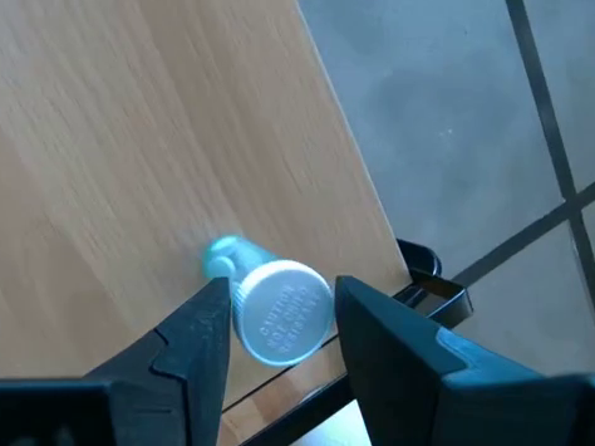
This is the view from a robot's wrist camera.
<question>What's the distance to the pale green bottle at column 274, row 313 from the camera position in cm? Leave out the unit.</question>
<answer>9.9</answer>
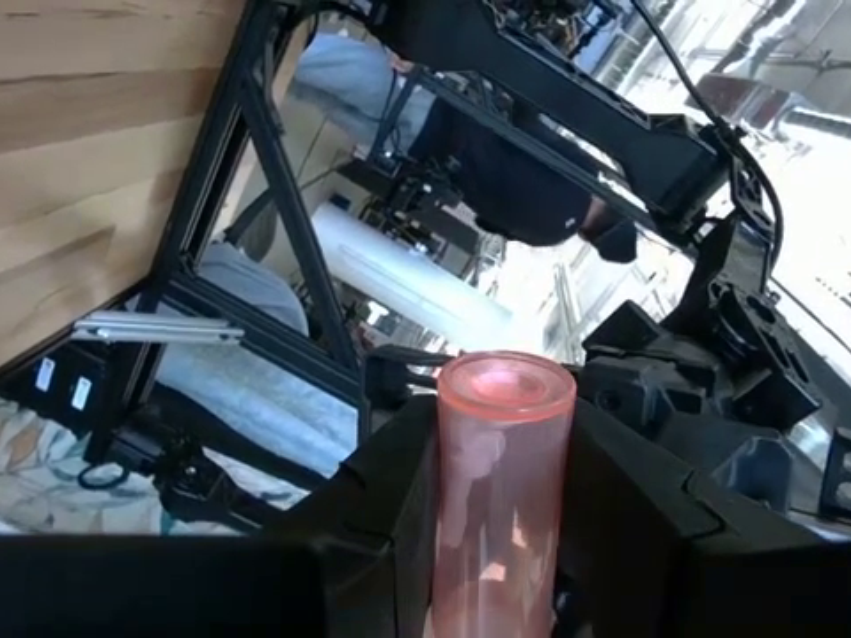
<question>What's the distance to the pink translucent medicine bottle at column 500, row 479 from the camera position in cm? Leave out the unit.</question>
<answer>9.0</answer>
